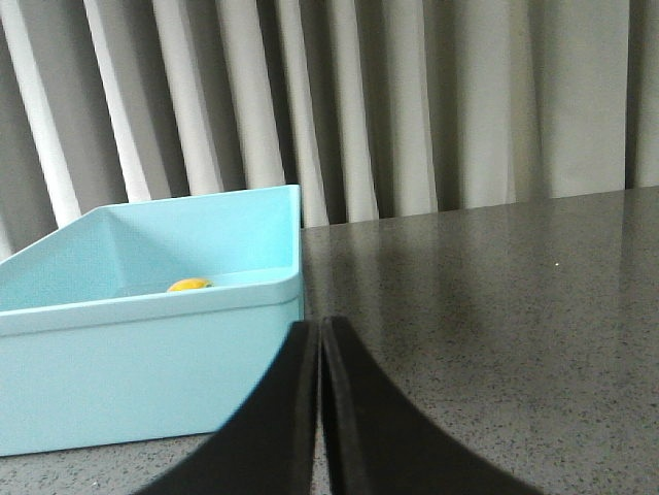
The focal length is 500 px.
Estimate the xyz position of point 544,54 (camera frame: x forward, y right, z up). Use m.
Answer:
(0.722, 0.303, 0.241)

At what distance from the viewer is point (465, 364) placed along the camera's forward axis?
0.376 metres

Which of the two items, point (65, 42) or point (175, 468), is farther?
point (65, 42)

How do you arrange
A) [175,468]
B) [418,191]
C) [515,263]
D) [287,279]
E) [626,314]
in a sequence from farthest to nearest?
[418,191] > [515,263] > [626,314] > [287,279] > [175,468]

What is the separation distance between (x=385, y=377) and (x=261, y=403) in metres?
0.021

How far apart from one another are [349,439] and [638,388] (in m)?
0.333

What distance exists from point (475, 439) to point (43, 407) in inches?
10.24

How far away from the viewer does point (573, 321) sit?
42.3 cm

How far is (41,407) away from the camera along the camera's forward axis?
1.017 ft

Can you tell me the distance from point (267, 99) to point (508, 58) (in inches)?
13.43

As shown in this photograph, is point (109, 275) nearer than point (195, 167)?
Yes

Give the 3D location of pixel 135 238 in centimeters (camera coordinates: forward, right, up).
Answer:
(60.1, -23.1, -1.7)

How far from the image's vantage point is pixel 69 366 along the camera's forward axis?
0.990 feet

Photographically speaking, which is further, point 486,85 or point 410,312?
point 486,85

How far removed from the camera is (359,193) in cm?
76.5

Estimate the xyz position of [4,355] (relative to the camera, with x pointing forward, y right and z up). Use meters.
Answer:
(0.296, -0.190, -0.076)

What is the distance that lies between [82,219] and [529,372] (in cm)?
44.4

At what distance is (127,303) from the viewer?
0.291 m

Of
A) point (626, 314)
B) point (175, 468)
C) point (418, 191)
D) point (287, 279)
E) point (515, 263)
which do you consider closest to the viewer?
point (175, 468)

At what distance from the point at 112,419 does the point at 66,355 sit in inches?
2.00

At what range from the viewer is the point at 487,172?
0.757 metres

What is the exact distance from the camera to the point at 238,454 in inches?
2.62

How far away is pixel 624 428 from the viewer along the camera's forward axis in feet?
0.969
